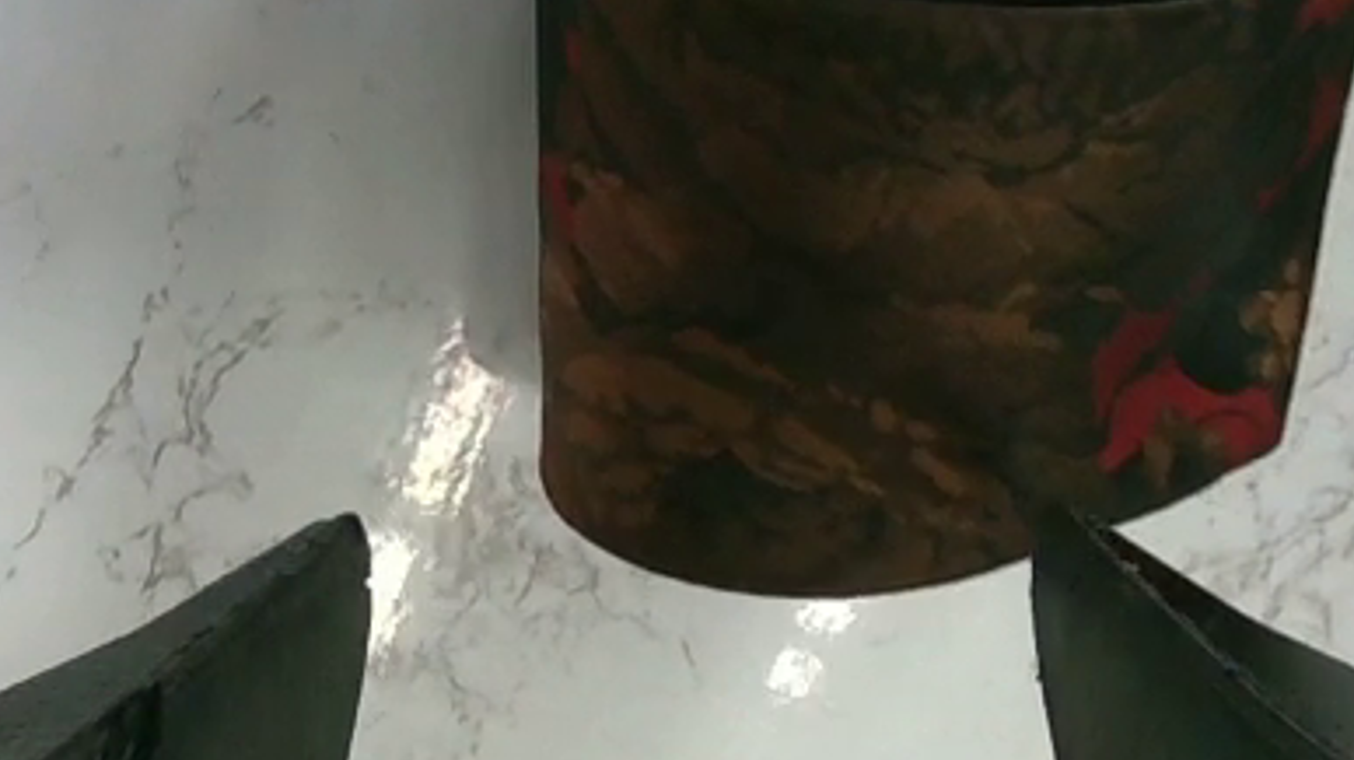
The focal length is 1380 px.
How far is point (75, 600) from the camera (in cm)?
18.9
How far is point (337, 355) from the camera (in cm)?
19.0
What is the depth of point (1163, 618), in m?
0.111
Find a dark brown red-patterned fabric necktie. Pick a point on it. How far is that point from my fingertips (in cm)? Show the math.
Where the fingertips would meet: pixel (696, 551), depth ≈ 14.9 cm
Dark brown red-patterned fabric necktie: pixel (939, 131), depth ≈ 13.3 cm
Forward = object depth − fingertip depth = 13.3 − 14.9 = -1.6 cm
Right of the fingertips ≈ 2.4 cm
Down from the fingertips ≈ -4.3 cm
Straight-line distance = √(forward² + right² + down²) = √((-1.6)² + 2.4² + (-4.3)²) = 5.2 cm
